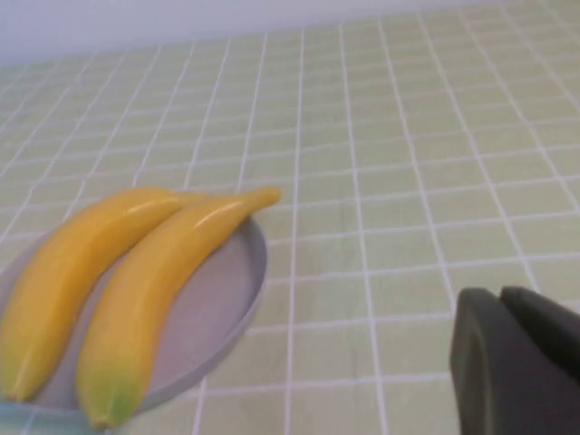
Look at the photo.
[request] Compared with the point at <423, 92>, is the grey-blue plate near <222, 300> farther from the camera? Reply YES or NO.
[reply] NO
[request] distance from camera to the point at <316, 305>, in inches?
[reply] 14
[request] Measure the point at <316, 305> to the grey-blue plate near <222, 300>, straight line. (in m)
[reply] 0.07
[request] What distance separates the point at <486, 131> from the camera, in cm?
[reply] 50
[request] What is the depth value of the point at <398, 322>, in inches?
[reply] 13
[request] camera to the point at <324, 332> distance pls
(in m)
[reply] 0.34
